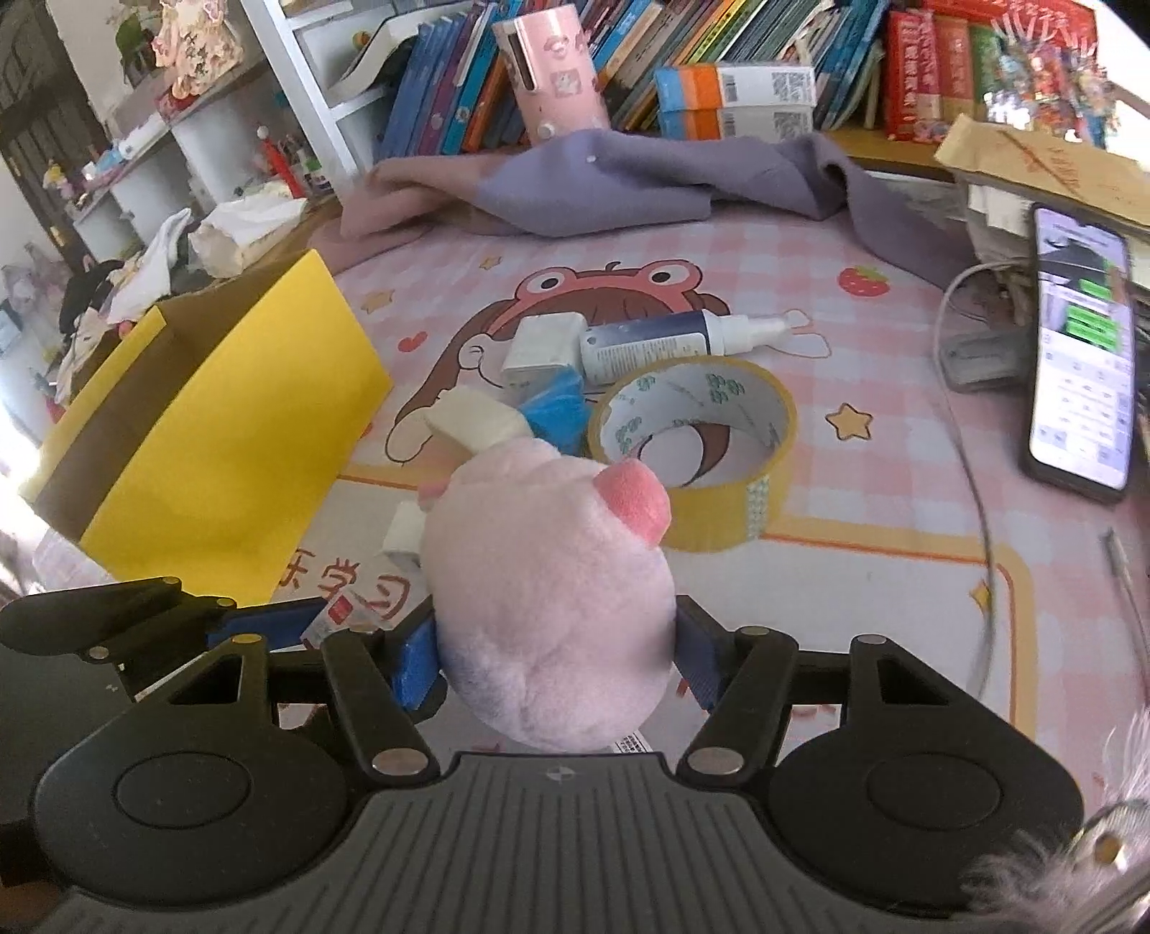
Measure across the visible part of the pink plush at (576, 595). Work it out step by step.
Actual size ≈ 5.5 cm
Opposite edges: (432, 595), (674, 595)
Size in pixels = 674 - 432 = 242 px
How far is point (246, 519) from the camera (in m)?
0.25
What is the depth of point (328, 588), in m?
0.27
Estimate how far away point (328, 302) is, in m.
0.29
